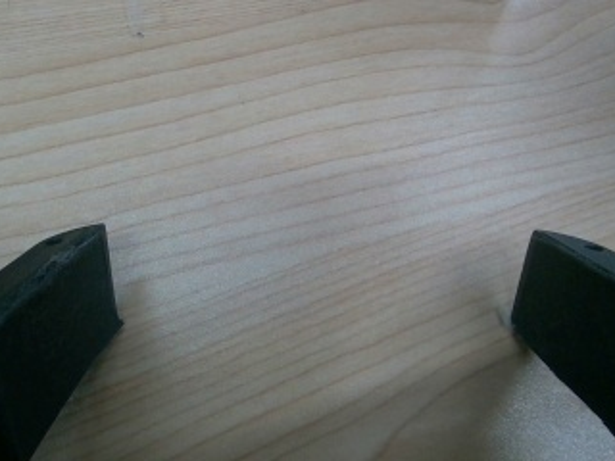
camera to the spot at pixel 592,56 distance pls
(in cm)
Approximately 14.2 cm.

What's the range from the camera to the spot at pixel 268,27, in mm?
138 mm or so.

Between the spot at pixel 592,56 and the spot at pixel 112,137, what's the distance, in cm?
It's about 15.4 cm.

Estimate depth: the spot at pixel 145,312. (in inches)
It's roughly 3.8 in from the lens.

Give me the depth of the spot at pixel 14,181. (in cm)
Its depth is about 10.7 cm.

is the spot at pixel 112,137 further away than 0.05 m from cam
yes

